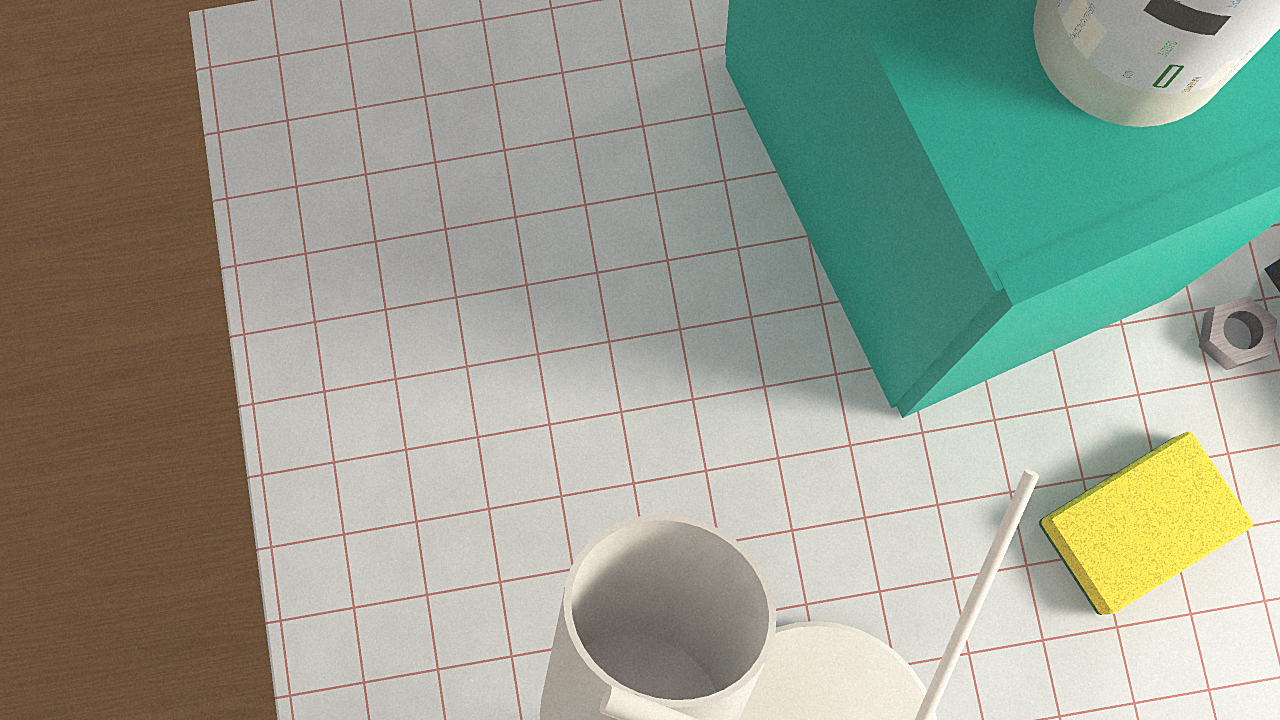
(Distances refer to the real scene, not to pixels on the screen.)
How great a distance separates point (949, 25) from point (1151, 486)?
1.242 feet

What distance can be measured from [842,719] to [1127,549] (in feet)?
0.651

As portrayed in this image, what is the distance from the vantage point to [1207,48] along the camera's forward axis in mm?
568

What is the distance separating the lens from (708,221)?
984mm

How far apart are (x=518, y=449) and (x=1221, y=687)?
0.453 metres

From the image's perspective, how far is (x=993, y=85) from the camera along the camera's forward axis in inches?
25.95

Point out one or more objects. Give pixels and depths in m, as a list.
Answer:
- sponge [1145, 524]: 0.914 m

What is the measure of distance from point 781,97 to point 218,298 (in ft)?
4.013

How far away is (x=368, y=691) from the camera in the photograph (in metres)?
0.934

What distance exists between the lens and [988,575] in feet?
1.878

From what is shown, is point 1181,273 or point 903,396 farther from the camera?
point 903,396

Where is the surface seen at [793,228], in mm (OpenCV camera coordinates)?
(99, -85, 981)

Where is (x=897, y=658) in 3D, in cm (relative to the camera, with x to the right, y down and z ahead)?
(15.5, 18.0, 91.7)

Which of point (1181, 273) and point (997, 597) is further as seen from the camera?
point (997, 597)

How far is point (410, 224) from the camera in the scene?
3.242 feet

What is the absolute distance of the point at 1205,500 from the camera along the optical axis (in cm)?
91.5

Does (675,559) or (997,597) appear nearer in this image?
(675,559)

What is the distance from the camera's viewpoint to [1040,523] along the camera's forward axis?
36.92 inches
